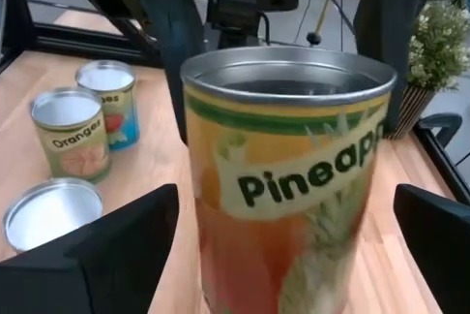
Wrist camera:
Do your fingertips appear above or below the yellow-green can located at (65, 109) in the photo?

The fingertips appear below the yellow-green can located at (65, 109) in the photo.

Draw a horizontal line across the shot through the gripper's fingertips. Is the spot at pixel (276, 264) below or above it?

The spot at pixel (276, 264) appears below the gripper's fingertips in the shot.

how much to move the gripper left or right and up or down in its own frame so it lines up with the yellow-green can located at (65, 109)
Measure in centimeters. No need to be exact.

The gripper should go 22 cm left and 3 cm down.

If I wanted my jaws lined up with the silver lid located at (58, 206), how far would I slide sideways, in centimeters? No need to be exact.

I'd say 17 cm left.

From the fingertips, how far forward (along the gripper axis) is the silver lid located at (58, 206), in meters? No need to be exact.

Around 0.12 m to go.

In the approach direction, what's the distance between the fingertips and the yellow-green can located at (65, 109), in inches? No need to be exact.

9 in in the pointing direction.

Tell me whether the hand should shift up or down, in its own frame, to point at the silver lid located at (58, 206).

In the gripper's own frame, the vertical direction toward the silver lid located at (58, 206) is down.

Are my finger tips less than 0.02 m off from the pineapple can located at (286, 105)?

nope

